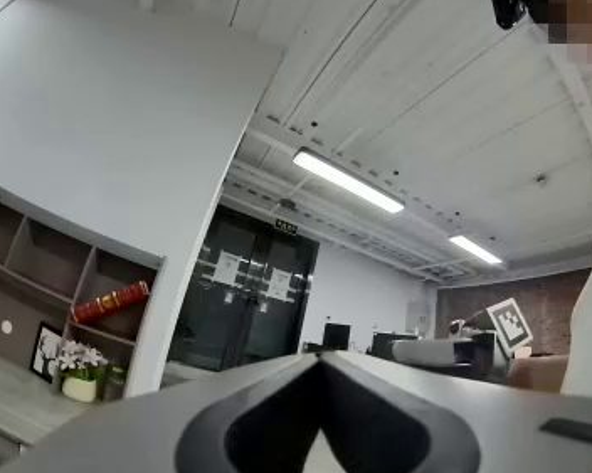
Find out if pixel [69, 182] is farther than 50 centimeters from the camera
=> yes
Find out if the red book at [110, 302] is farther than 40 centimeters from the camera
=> yes
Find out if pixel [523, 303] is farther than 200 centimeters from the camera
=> yes
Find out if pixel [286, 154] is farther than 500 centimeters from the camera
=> no
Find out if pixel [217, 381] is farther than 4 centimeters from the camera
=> yes
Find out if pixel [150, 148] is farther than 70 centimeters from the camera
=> yes
